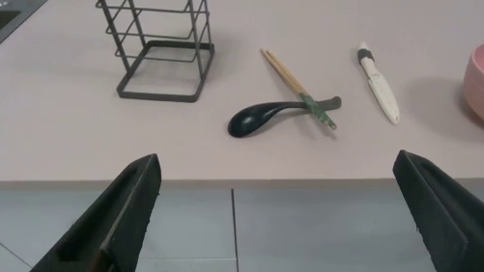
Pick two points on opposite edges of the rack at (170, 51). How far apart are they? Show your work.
True size: about 15.5 cm
Endpoints: (116, 51), (213, 51)
Size in pixels = 213 - 116 = 97 px
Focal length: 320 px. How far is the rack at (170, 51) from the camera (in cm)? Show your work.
Depth = focal length * true size / size in pixels = 320 * 15.5 / 97 = 51.1 cm
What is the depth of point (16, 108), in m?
0.447
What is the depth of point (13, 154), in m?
0.388
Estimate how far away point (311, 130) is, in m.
0.417
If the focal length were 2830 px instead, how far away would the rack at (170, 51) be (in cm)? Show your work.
Depth = focal length * true size / size in pixels = 2830 * 15.5 / 97 = 452.2 cm
